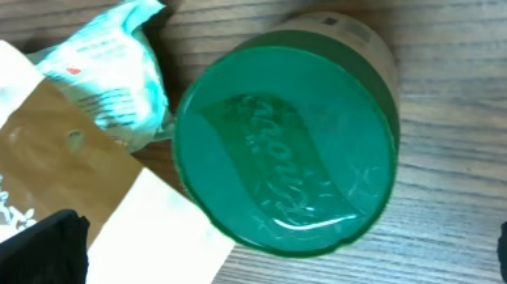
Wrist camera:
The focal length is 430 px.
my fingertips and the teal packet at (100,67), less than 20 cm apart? yes
